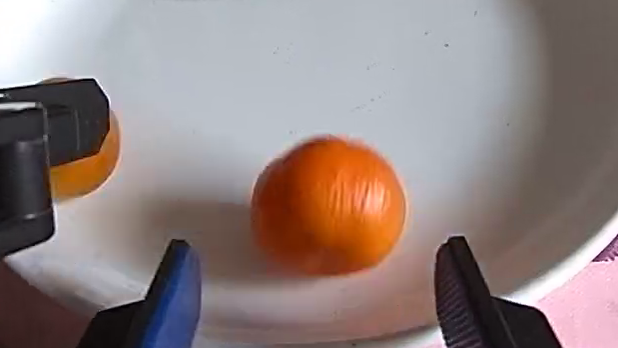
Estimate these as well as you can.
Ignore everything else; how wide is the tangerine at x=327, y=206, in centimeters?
3.7 centimeters.
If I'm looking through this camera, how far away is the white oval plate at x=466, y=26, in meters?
0.231 meters.
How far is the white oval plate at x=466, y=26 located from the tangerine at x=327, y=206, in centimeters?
11.9 centimeters.
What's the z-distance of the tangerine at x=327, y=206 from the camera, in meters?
0.138 meters.
